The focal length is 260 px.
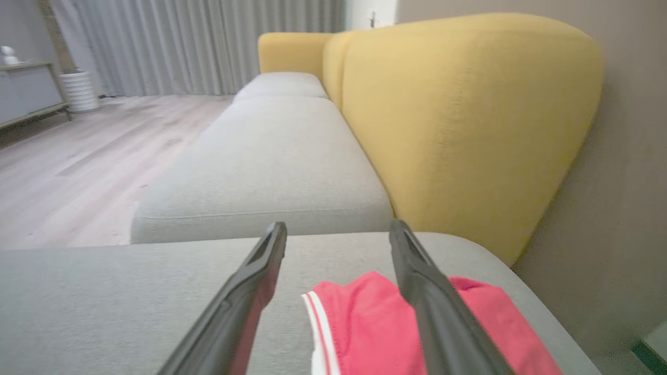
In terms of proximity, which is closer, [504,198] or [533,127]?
[533,127]

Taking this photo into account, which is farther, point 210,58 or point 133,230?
point 210,58

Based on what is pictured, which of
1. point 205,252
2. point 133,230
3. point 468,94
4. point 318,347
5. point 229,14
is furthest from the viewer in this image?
point 229,14

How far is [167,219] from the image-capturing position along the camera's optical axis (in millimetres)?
491

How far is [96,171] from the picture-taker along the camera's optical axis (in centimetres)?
138.7

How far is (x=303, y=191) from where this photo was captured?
547 millimetres

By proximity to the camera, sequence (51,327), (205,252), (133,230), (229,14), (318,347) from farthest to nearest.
(229,14) > (133,230) > (205,252) > (51,327) > (318,347)

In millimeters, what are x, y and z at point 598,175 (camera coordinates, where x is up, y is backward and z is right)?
(59, -450, 486)

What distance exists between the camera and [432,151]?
1.554 feet

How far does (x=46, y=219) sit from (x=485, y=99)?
1.578 m

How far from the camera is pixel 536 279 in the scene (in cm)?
59.9

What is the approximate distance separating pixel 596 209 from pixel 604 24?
32.8 centimetres

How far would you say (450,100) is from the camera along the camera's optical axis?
0.423m

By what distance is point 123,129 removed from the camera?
2016 millimetres

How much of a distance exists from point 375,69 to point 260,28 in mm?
2864

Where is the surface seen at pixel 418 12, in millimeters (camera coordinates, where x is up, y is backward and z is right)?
(890, -1145, 387)

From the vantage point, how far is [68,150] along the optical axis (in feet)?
5.414

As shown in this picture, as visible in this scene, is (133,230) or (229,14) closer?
(133,230)

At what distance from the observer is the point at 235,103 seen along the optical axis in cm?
123.7

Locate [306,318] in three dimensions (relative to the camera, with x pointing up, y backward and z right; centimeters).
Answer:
(-11.5, -26.6, -2.9)

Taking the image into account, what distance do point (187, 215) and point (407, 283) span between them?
51.5 cm

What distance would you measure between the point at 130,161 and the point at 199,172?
1.295m

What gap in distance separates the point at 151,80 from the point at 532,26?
393.3 cm
